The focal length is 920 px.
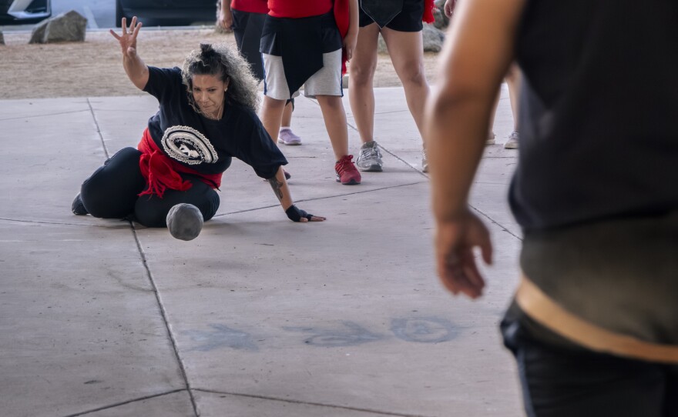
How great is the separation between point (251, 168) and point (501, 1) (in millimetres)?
4850

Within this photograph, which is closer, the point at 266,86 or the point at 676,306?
the point at 676,306

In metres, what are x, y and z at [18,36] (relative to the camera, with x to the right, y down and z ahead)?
(-5.28, -2.83, 15.19)

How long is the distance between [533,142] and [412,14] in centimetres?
443

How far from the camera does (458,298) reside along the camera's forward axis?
360cm

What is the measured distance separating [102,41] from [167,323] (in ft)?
39.4

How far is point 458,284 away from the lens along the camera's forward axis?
1.45 metres

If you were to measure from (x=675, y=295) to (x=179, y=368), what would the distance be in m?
2.00

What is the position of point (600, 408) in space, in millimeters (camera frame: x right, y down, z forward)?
(369, 282, 1304)

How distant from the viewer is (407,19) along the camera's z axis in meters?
5.59

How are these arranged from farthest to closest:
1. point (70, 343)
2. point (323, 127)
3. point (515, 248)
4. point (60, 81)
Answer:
point (60, 81)
point (323, 127)
point (515, 248)
point (70, 343)

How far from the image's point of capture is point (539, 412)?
4.50ft

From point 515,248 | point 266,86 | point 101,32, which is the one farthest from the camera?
point 101,32

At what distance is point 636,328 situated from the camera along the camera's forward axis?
1254mm

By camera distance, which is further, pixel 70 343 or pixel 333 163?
pixel 333 163

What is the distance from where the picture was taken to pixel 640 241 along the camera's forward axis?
1248mm

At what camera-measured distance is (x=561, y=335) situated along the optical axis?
4.27ft

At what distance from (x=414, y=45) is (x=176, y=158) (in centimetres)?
178

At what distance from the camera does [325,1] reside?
5.33m

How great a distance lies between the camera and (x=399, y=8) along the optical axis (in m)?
5.52

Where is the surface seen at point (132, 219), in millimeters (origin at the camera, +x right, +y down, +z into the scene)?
(-1071, 58, 4781)

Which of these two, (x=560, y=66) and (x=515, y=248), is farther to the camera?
(x=515, y=248)

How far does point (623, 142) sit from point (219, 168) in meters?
3.73
